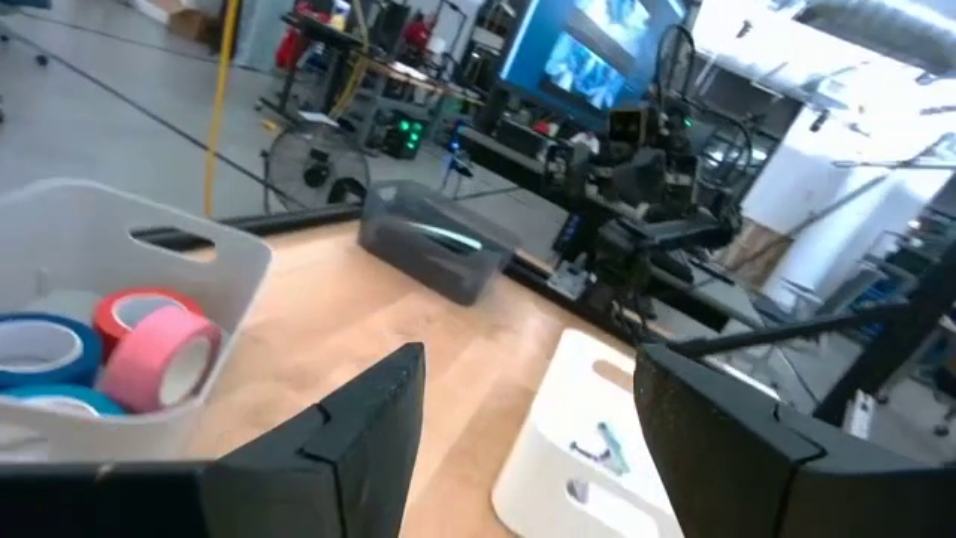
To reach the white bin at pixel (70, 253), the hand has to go left.
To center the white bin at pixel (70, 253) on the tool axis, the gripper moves 11.4 inches to the left and 1.6 inches down.
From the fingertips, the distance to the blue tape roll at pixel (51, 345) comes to 11.7 inches.
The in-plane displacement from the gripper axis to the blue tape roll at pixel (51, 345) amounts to 9.9 inches to the left and 2.9 inches down.
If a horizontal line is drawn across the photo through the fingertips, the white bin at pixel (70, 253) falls above it.
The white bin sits 12.7 inches from the camera.
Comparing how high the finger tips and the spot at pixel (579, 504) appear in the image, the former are higher.
